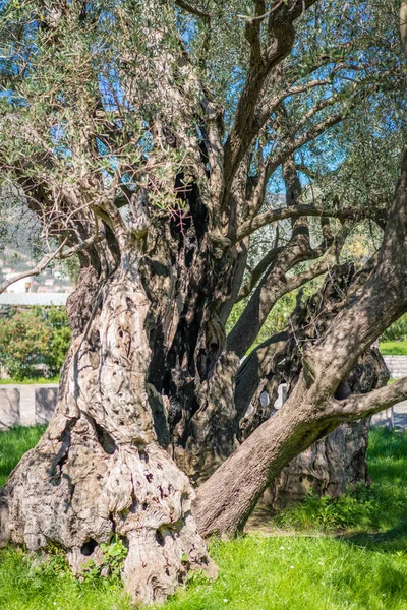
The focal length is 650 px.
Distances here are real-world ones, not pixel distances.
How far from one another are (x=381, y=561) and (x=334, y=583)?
0.60 m

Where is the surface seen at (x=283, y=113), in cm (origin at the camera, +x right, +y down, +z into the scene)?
(101, -243, 826)

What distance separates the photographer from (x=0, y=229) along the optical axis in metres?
7.82

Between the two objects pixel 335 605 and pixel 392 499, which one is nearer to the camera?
pixel 335 605

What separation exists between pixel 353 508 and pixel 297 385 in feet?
8.30

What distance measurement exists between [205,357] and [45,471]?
239 centimetres

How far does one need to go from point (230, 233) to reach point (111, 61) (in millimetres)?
2288

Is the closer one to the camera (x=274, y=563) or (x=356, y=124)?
(x=274, y=563)

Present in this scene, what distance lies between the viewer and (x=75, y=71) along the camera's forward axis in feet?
19.5

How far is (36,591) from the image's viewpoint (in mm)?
4863

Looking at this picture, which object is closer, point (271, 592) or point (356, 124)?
point (271, 592)

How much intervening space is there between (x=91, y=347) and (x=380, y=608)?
319 centimetres

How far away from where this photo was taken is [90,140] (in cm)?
638

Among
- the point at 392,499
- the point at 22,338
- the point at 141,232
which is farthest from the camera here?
the point at 22,338

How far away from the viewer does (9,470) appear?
877 cm

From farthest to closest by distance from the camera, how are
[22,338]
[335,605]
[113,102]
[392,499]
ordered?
[22,338] > [392,499] > [113,102] > [335,605]

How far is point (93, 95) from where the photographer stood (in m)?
6.25

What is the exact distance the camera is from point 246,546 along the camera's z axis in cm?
569

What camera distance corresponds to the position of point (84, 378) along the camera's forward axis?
18.7 feet

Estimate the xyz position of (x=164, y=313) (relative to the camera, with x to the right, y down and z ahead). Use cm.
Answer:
(-41, 9, 688)

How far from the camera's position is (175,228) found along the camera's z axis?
710 cm

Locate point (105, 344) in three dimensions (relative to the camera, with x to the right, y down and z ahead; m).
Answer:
(-0.82, 0.33, 5.44)

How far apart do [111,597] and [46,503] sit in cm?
115
